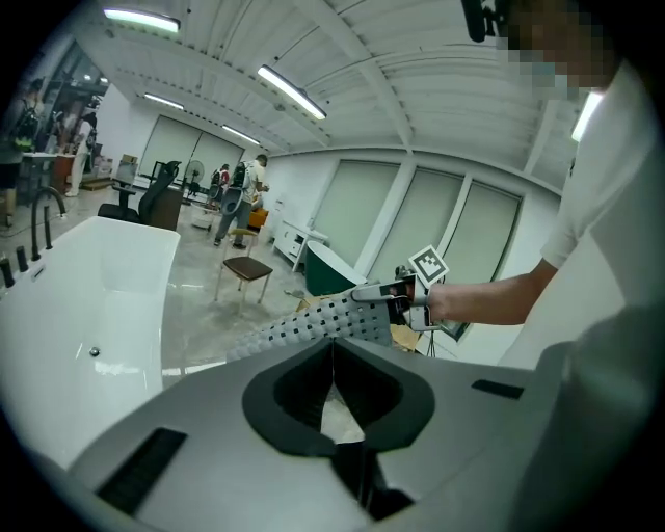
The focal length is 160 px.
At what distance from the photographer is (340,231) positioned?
10.064 ft

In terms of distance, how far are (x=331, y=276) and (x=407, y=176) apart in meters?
1.998

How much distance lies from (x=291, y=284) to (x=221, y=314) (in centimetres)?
122.6

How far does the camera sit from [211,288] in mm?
1387

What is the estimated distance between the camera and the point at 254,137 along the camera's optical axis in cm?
378.5

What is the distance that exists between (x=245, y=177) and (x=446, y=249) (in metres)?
3.122

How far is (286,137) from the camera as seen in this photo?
3733 millimetres

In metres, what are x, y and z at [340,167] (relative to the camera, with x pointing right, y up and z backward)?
(0.196, 2.178, -3.240)

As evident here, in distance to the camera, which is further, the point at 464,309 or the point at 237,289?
the point at 237,289

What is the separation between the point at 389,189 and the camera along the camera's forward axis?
250.6cm

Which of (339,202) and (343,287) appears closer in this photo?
(343,287)

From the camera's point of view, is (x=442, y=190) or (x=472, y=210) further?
(x=442, y=190)

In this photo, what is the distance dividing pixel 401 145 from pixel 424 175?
1.966 ft

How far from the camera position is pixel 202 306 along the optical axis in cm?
112.2

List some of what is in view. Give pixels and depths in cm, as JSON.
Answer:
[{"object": "mat", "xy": [313, 325], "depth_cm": 30.9}]

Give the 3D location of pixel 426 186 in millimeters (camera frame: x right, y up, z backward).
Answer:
(1491, 1215, -2107)

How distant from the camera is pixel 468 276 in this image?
169.9 cm

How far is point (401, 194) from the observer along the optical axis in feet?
7.441
